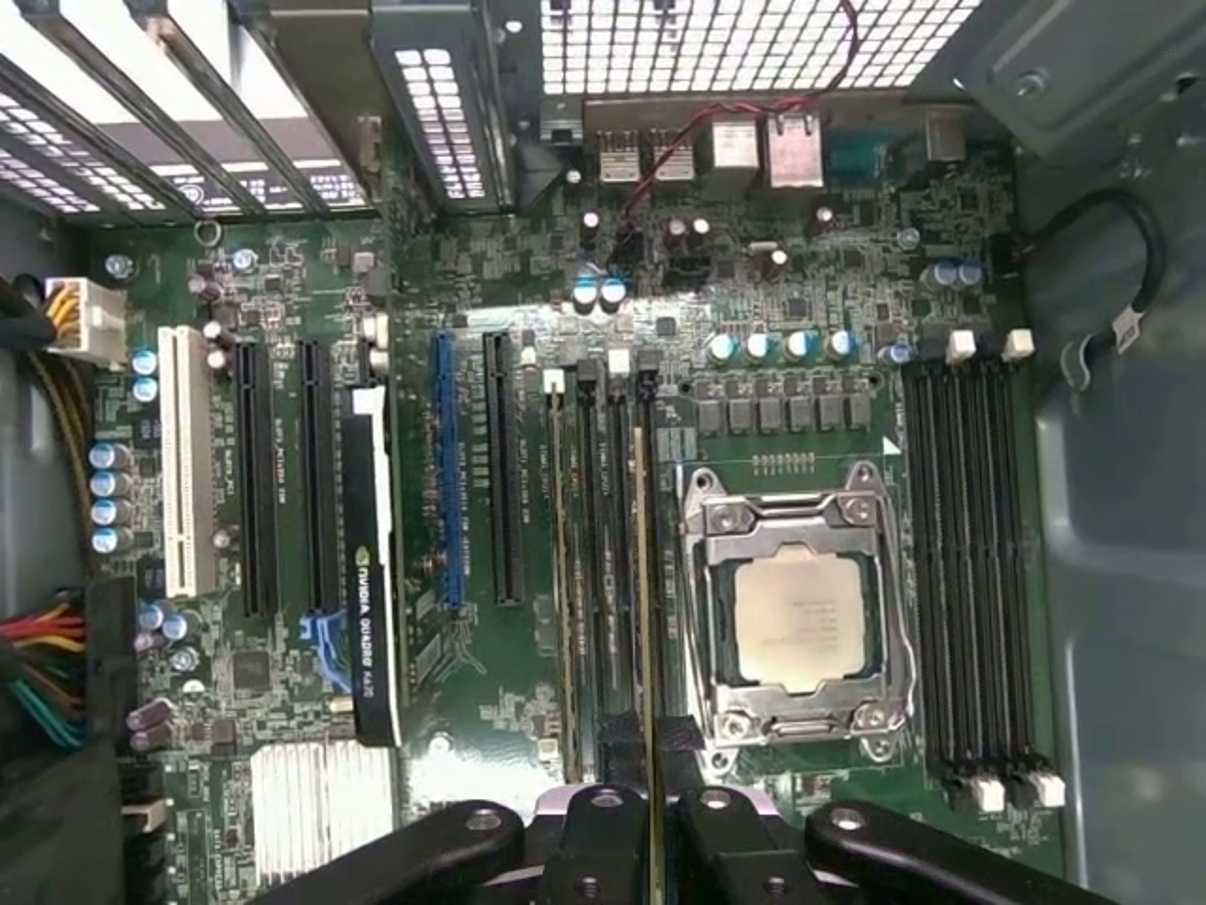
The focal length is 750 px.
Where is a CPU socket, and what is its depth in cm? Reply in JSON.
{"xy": [798, 649], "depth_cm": 24.7}
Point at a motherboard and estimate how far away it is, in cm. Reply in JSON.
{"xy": [479, 498], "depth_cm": 25.0}
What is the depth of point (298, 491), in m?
0.247
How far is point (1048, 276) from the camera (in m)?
0.250
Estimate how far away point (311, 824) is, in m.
0.235
